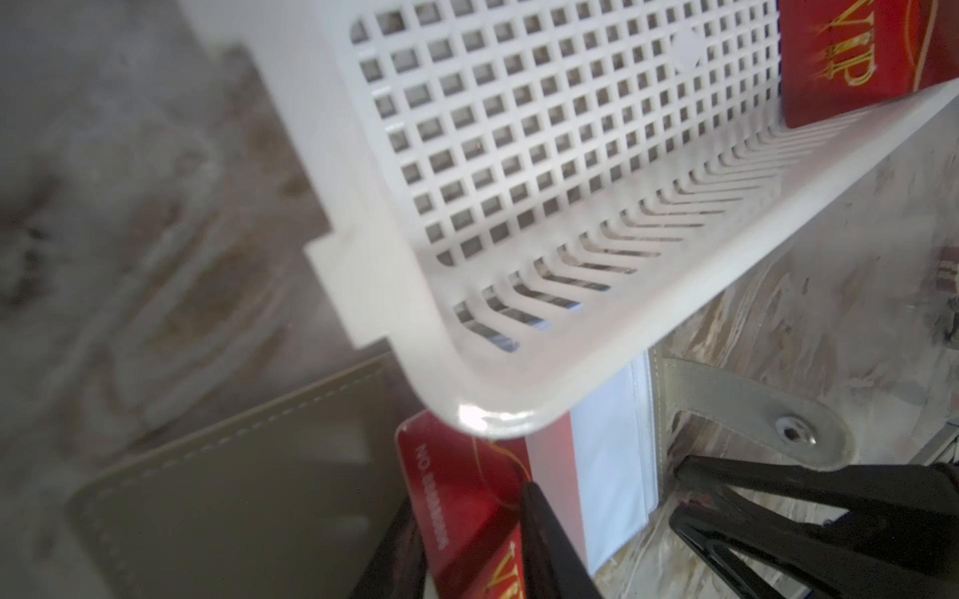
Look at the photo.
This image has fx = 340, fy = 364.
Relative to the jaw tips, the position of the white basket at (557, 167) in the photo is higher.
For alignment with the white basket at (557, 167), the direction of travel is right.
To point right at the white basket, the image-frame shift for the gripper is up.
